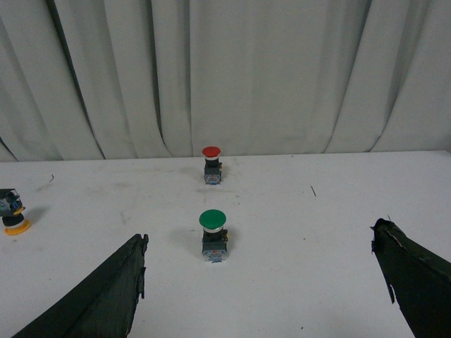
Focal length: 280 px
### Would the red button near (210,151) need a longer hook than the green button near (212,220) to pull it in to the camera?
yes

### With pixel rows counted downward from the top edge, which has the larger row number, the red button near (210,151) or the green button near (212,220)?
the green button

